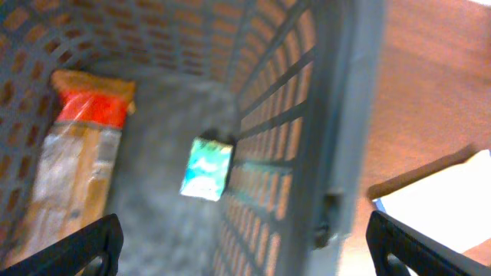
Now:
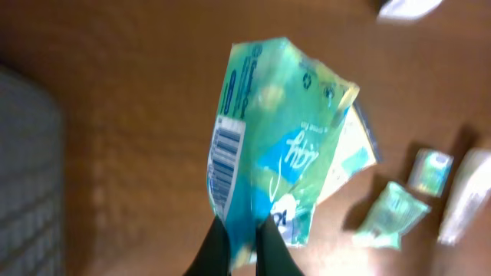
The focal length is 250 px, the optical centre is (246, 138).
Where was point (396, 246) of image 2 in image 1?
out of view
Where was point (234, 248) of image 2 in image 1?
on the gripper
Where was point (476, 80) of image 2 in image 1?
out of view
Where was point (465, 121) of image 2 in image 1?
out of view
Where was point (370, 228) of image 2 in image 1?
out of view
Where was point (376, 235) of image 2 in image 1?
out of view
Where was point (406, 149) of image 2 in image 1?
out of view
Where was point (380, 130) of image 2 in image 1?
out of view
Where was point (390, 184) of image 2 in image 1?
out of view
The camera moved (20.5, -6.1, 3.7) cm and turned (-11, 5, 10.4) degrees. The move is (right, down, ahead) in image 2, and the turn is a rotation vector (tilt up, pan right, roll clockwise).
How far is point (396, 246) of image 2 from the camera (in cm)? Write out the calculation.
Same point in image 1: out of view, so can't triangulate
Estimated depth: about 47.2 cm
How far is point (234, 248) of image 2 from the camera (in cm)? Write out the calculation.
Same point in image 1: it moves with the camera, so can't triangulate
Estimated depth: about 8.4 cm
